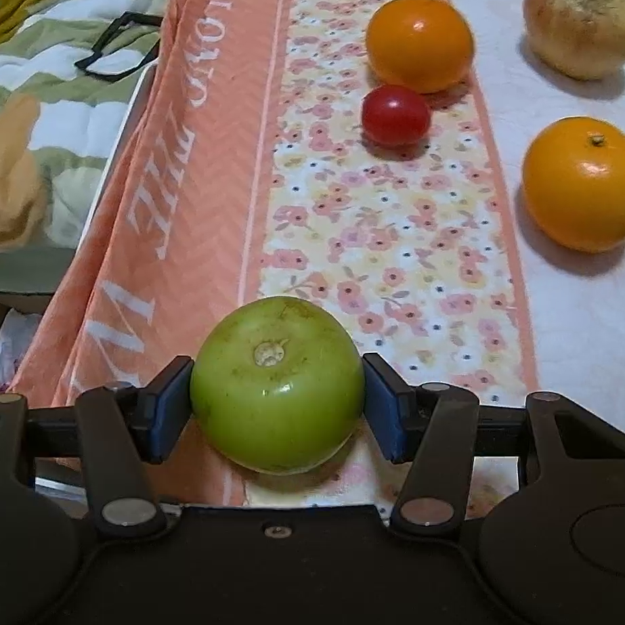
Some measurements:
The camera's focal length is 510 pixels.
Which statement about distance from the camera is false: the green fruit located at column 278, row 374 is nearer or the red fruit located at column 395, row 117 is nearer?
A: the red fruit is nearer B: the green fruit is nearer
A
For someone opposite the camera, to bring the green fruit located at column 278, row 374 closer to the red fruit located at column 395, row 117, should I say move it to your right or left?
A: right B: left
B
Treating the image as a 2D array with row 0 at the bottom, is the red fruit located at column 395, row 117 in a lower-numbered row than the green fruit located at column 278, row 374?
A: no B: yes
A
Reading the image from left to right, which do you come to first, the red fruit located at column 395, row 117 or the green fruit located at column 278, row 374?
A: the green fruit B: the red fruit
A
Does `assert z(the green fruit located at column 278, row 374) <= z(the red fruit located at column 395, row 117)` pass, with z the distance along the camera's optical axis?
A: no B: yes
B
